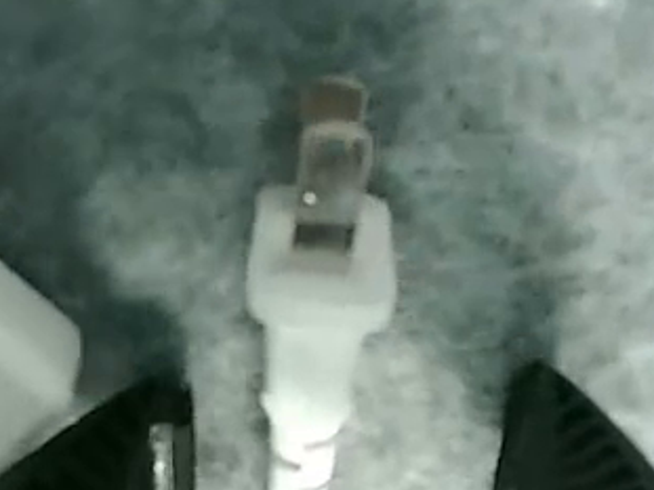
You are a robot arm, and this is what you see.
[INFO] the loose white two-prong plug seen at (316,287) depth value: 0.099 m
[INFO] pixel (57,324) camera distance: 0.105 m
[INFO] depth at pixel (190,169): 0.105 m
[INFO] pixel (3,116) camera range: 0.101 m
[INFO] pixel (78,457) distance from lens: 0.100 m
[INFO] depth of pixel (482,245): 0.112 m
